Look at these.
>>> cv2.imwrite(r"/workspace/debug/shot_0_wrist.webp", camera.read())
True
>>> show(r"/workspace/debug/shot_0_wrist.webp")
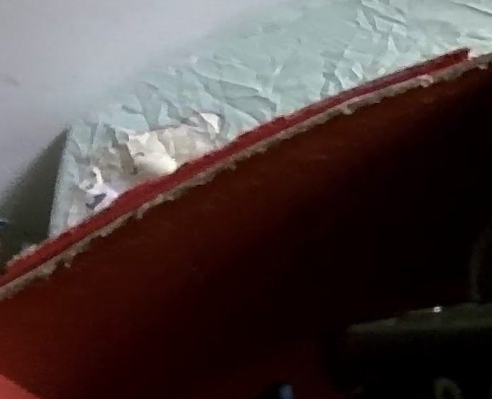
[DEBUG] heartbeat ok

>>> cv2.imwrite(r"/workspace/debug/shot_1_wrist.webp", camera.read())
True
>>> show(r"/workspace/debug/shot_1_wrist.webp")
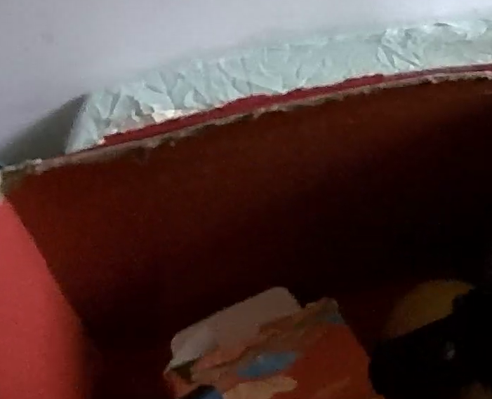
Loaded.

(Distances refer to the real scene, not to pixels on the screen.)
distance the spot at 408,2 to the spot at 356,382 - 493 millimeters.
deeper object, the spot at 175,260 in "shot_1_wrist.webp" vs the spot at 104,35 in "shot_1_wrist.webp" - The spot at 104,35 in "shot_1_wrist.webp".
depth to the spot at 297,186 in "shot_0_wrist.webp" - 182 millimeters.
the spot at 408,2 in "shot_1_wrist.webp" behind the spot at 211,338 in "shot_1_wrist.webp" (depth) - 330 millimeters.
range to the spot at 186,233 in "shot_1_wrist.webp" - 236 millimeters.
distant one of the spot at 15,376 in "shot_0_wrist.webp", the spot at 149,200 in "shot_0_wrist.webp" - The spot at 15,376 in "shot_0_wrist.webp".
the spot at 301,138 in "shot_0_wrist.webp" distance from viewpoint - 168 millimeters.
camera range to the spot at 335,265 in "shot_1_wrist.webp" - 264 millimeters.
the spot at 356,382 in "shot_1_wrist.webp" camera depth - 190 millimeters.
